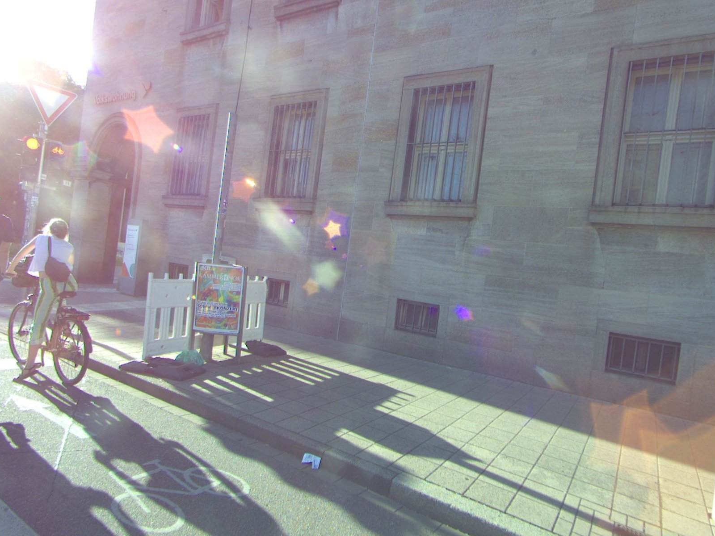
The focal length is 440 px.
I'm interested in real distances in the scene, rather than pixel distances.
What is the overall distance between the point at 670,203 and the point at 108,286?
1437cm

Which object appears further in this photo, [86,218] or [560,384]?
[86,218]

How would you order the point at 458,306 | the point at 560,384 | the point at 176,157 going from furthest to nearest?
the point at 176,157 > the point at 458,306 > the point at 560,384

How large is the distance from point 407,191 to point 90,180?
11033 mm

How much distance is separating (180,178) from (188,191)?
0.37 meters

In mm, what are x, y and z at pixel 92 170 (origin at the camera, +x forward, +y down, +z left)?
(13973, -2855, 8100)

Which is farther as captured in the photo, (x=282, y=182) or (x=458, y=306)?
(x=282, y=182)

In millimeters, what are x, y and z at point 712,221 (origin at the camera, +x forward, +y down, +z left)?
(5288, -555, -4407)

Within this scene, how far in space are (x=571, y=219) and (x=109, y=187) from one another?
1390 centimetres

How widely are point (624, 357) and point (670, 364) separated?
54 centimetres

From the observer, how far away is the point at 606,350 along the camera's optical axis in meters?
5.86

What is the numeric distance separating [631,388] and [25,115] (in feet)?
147

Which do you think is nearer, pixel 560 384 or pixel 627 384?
pixel 627 384

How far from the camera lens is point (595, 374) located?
590 cm

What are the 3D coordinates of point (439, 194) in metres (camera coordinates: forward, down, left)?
(7.79, -1.24, -1.47)

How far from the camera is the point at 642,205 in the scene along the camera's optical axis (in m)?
5.80

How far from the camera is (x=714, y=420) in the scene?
5142mm

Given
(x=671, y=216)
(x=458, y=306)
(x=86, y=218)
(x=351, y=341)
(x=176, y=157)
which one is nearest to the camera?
(x=671, y=216)

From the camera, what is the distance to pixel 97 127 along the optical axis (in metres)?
14.0

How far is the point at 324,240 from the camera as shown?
8.72 m

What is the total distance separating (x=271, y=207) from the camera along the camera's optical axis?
31.0 feet

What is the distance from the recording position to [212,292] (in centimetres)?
585

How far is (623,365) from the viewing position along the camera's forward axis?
5.83 meters
